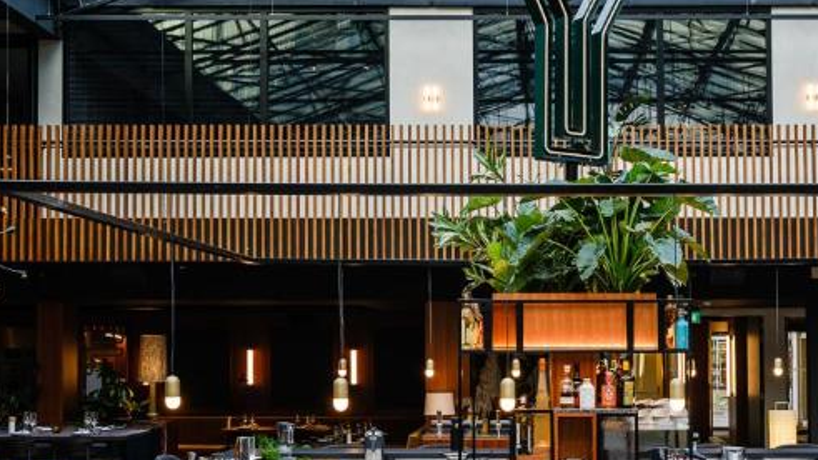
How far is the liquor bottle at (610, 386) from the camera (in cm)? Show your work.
Edge pixels: (609, 358), (607, 408)
Real size ≈ 29.5 cm
Size in the image = √((609 − 607)² + (408 − 358)²) = 50 px
Focal length ≈ 1090 px
Distance = focal length × real size ÷ size in the image = 1090 × 29.5 ÷ 50 = 643.1 cm
